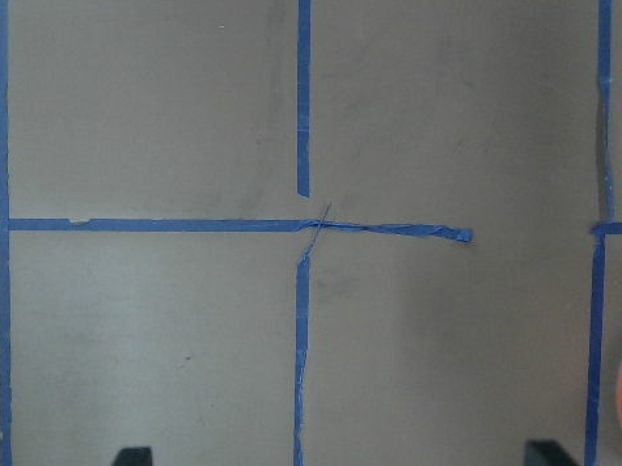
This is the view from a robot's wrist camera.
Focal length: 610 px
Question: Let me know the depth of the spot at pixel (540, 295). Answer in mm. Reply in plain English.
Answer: Looking through the camera, the spot at pixel (540, 295) is about 497 millimetres away.

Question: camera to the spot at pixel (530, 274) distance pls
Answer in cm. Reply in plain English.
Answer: The camera sees the spot at pixel (530, 274) at a depth of 49.6 centimetres.

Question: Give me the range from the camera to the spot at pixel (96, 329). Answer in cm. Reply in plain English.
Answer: Relative to the camera, the spot at pixel (96, 329) sits at a depth of 49.2 centimetres.

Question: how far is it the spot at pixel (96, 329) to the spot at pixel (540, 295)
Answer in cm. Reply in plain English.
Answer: The spot at pixel (96, 329) and the spot at pixel (540, 295) are 36.2 centimetres apart.

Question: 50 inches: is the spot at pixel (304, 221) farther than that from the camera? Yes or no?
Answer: no

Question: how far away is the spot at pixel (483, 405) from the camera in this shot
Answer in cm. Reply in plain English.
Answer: The camera sees the spot at pixel (483, 405) at a depth of 50.1 centimetres.

